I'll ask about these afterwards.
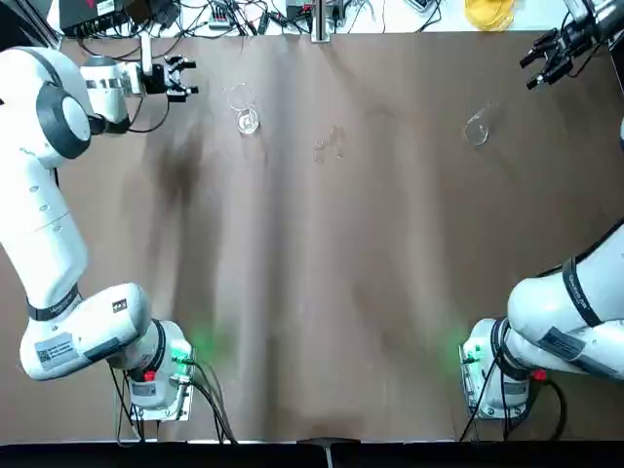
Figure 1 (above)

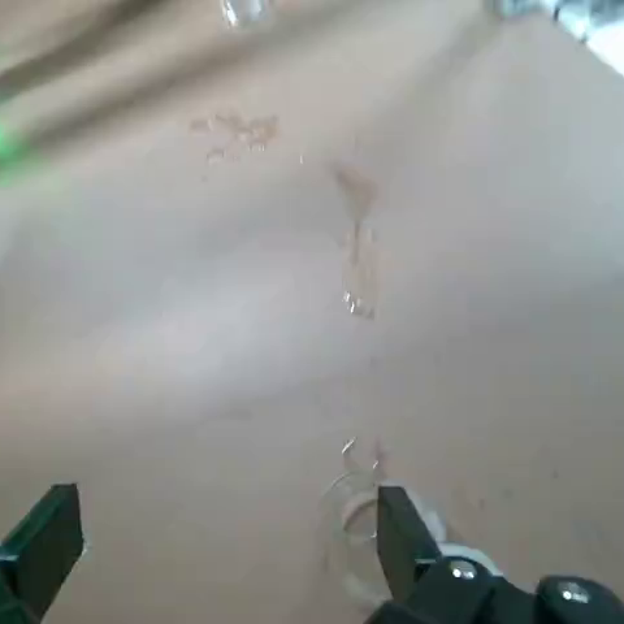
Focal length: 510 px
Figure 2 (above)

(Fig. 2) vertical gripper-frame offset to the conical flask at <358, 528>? 13.4 cm down
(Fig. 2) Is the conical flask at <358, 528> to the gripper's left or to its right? right
